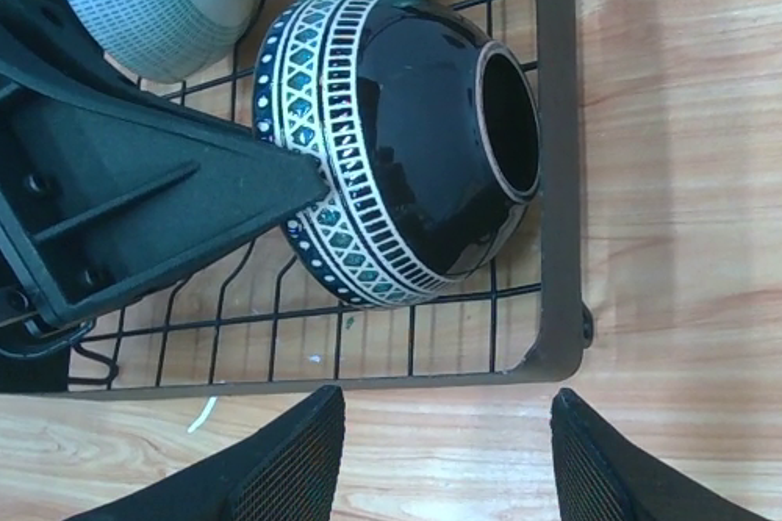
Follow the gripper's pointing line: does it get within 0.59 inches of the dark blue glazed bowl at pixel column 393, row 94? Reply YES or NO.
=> NO.
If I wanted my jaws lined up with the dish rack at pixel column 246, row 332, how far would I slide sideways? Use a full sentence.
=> Measured left/right from the fingertips, the dish rack at pixel column 246, row 332 sits 4 inches to the left.
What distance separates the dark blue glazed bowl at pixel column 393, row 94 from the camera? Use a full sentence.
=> The distance from the camera to the dark blue glazed bowl at pixel column 393, row 94 comes out to 8 inches.
